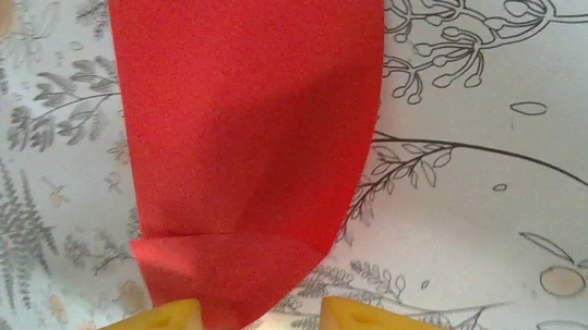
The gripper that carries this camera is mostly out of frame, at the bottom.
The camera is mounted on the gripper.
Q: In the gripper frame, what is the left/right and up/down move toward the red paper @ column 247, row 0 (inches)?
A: Left: 0.1 in / up: 2.4 in
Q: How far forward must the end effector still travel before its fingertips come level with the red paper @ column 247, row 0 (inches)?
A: Approx. 2.5 in
